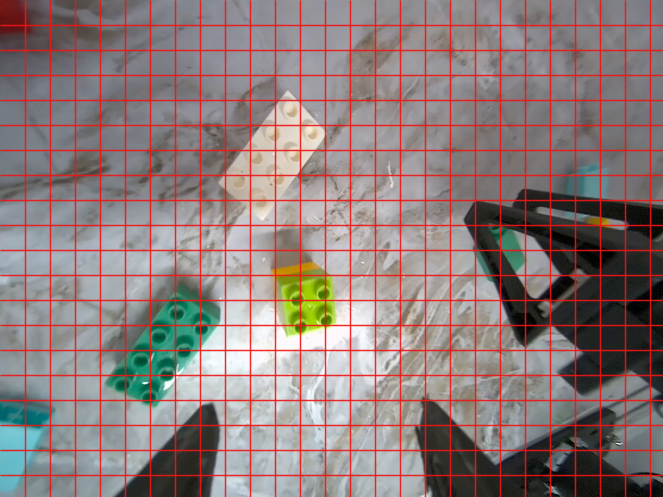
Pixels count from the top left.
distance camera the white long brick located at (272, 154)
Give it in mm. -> It's about 163 mm away.
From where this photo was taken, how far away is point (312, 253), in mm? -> About 201 mm from the camera.
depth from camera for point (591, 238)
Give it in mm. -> The depth is 130 mm.
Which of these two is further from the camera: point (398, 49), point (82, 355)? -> point (398, 49)
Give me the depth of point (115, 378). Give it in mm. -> Its depth is about 148 mm.
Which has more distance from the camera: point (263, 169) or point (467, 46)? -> Point (467, 46) is the more distant one.
